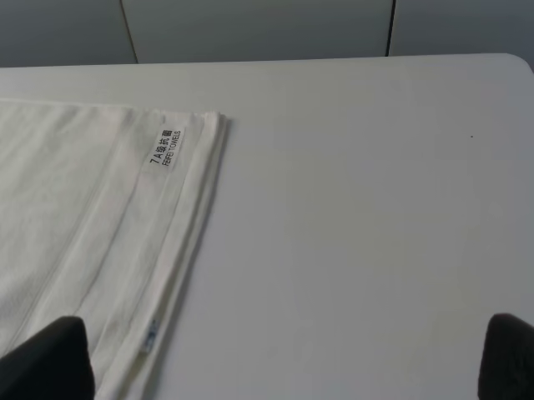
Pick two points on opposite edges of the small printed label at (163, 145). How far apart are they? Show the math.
True size ≈ 2.7 cm
Endpoints: (155, 143), (179, 150)
Size in pixels = sqrt((179 - 155)^2 + (150 - 143)^2) = 25 px
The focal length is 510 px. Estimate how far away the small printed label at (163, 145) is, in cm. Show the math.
Depth = focal length * true size / size in pixels = 510 * 2.7 / 25 = 55.1 cm
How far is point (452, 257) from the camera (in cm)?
42.3
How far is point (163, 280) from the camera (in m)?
0.417
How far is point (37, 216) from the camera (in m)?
0.466
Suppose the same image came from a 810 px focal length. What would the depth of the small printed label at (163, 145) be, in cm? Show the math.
Depth = focal length * true size / size in pixels = 810 * 2.7 / 25 = 87.5 cm
